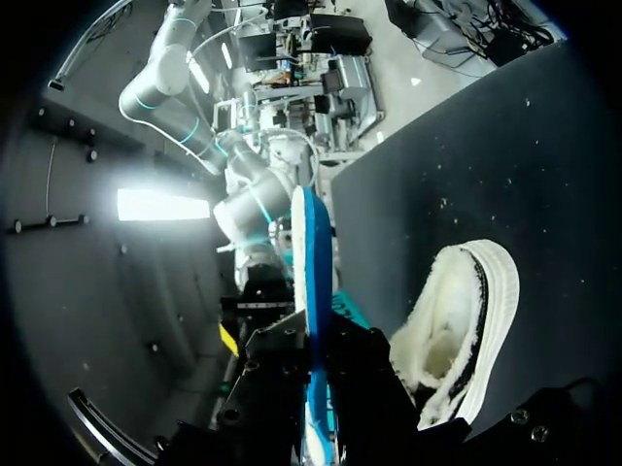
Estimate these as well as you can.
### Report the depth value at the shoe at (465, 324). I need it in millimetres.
Roughly 132 millimetres

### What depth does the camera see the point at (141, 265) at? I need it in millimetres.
Roughly 2161 millimetres

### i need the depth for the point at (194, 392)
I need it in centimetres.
Roughly 221.1 centimetres

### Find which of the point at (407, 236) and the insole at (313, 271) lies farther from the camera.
The point at (407, 236)

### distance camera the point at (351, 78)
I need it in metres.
Roughly 1.378 metres

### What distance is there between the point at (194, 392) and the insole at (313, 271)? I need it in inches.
Roughly 152.2 inches

